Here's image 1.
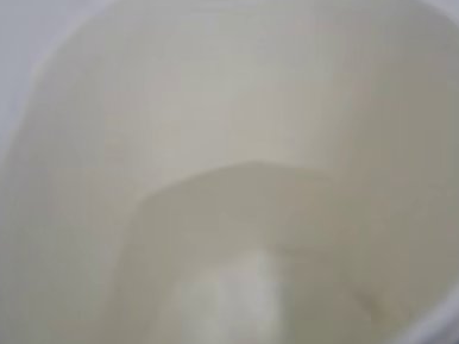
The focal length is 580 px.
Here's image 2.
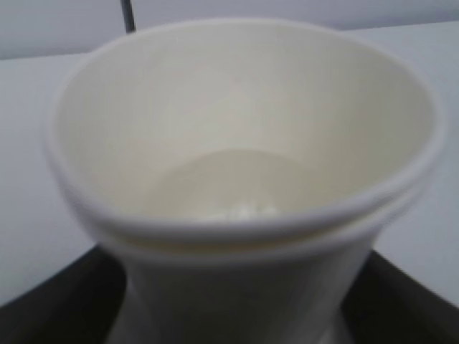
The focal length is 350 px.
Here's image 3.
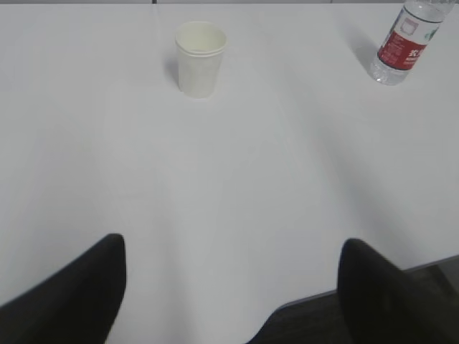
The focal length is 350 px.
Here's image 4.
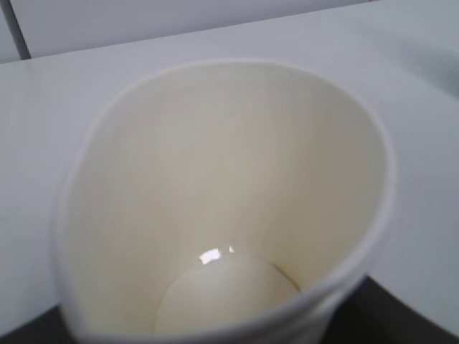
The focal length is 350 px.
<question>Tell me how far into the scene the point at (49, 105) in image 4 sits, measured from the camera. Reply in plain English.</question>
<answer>The camera sees the point at (49, 105) in image 4 at a depth of 23.8 centimetres.</answer>
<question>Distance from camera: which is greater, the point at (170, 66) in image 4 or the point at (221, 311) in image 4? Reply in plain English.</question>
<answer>Of the two, the point at (170, 66) in image 4 and the point at (221, 311) in image 4, the farther is the point at (170, 66) in image 4.</answer>
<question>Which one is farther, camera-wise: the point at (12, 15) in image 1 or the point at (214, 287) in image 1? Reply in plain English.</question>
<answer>As for the point at (12, 15) in image 1 and the point at (214, 287) in image 1, the farther away is the point at (12, 15) in image 1.</answer>
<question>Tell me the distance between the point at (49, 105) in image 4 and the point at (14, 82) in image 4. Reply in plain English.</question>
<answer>The estimated distance from the point at (14, 82) in image 4 to the point at (49, 105) in image 4 is 5.1 centimetres.</answer>
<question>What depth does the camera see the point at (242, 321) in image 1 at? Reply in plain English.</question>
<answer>The point at (242, 321) in image 1 sits 15.0 centimetres from the camera.</answer>
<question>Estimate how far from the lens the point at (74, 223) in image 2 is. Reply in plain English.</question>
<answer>The distance between the lens and the point at (74, 223) in image 2 is 14.1 centimetres.</answer>
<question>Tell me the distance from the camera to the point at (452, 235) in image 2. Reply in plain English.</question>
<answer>From where the picture was taken, the point at (452, 235) in image 2 is about 13.9 centimetres away.</answer>
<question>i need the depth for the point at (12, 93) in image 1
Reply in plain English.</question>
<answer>Measured from the camera, the point at (12, 93) in image 1 is 22.6 centimetres away.</answer>
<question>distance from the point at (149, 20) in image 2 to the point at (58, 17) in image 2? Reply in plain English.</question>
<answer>Going straight from the point at (149, 20) in image 2 to the point at (58, 17) in image 2 covers 6.7 centimetres.</answer>
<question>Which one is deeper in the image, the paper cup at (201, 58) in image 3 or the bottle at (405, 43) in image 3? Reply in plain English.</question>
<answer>As for the bottle at (405, 43) in image 3 and the paper cup at (201, 58) in image 3, the farther away is the bottle.</answer>
